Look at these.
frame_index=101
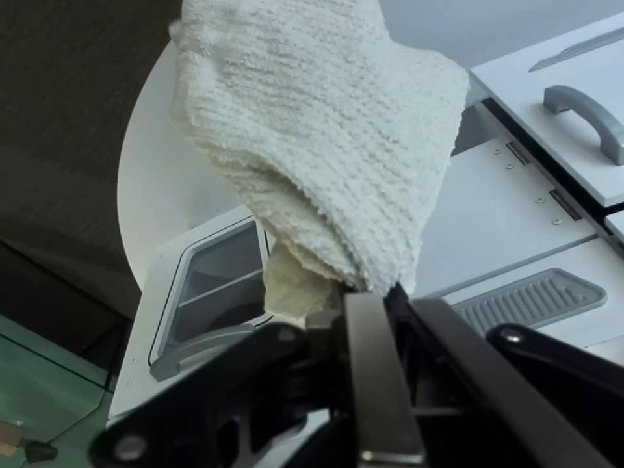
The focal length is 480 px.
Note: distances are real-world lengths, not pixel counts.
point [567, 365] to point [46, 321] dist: 7 feet
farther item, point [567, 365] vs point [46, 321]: Point [46, 321]
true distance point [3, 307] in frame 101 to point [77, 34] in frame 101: 4 feet
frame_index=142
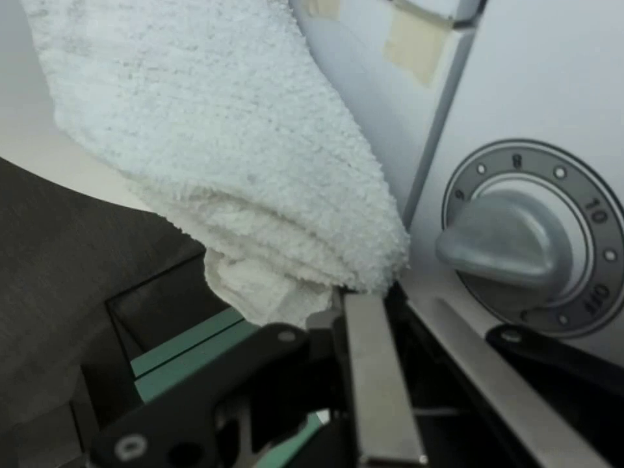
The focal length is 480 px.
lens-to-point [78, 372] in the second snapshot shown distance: 6 feet
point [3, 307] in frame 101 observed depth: 6 feet
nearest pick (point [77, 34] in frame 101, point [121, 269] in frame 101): Point [77, 34] in frame 101
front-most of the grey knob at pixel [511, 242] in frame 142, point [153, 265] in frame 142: The grey knob at pixel [511, 242] in frame 142
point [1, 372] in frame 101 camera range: 5 feet
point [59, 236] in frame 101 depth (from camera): 5 feet
